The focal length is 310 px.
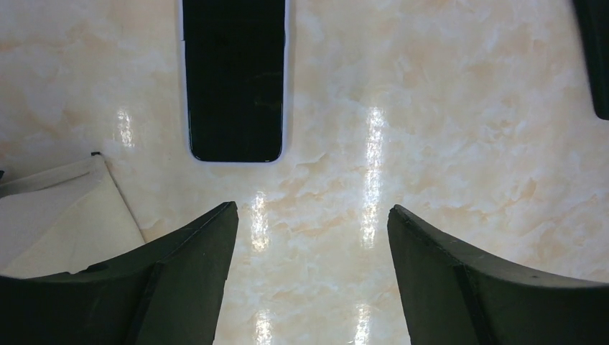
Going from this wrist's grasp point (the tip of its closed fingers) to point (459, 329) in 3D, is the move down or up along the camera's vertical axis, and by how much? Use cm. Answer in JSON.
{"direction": "down", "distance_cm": 2.0}

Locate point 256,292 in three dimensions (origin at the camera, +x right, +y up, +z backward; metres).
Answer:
(-0.050, -0.112, -0.288)

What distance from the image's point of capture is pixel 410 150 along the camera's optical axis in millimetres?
273

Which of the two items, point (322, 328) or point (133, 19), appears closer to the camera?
point (133, 19)

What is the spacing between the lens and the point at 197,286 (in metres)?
0.100

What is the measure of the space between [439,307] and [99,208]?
0.797 ft

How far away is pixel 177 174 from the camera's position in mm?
248

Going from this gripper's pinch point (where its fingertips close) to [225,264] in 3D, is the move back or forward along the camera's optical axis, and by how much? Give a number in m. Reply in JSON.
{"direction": "back", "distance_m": 0.018}

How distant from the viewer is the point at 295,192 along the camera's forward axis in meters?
0.267

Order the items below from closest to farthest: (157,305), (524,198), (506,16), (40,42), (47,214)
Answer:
(157,305) < (47,214) < (40,42) < (506,16) < (524,198)

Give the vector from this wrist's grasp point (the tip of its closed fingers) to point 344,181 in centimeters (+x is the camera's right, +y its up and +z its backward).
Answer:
(3.0, 1.1, -12.2)

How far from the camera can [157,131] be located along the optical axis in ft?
0.780

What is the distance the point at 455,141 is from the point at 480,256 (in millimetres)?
215

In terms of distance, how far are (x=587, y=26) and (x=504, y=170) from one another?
0.446ft

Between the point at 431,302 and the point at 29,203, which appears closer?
the point at 431,302

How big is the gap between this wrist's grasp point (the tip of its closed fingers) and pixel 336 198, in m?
0.127

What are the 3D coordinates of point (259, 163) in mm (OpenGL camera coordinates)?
(-41, 7, -252)

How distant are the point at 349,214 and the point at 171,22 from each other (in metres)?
0.207

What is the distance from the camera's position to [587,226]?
325 millimetres

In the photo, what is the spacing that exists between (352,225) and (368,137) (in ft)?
0.266

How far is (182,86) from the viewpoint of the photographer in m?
0.232

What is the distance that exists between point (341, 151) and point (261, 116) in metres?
0.074

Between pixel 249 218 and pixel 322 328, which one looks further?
pixel 322 328

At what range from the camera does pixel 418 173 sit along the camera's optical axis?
11.01 inches

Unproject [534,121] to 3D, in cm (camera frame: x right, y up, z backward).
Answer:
(20.8, 4.7, -28.3)

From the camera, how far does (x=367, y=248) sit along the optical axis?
29.2 centimetres

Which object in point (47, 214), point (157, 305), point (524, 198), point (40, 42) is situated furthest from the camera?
point (524, 198)
